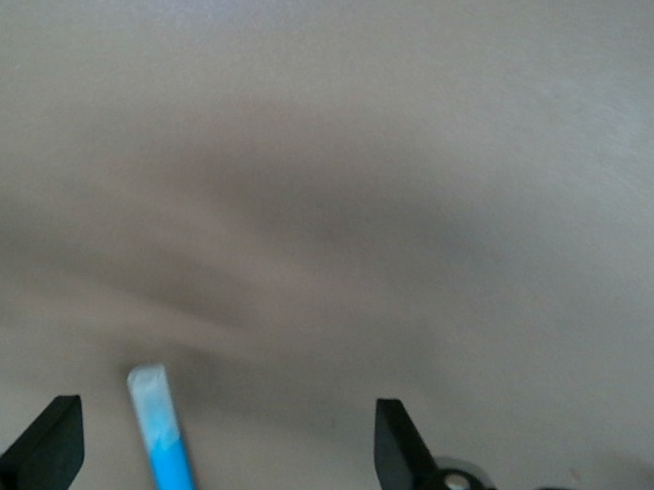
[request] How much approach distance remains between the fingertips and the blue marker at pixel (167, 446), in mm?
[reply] Roughly 48 millimetres.
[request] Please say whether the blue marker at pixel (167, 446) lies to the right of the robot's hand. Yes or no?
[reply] no
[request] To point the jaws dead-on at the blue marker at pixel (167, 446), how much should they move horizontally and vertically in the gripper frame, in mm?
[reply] 32 millimetres left / 41 millimetres down.
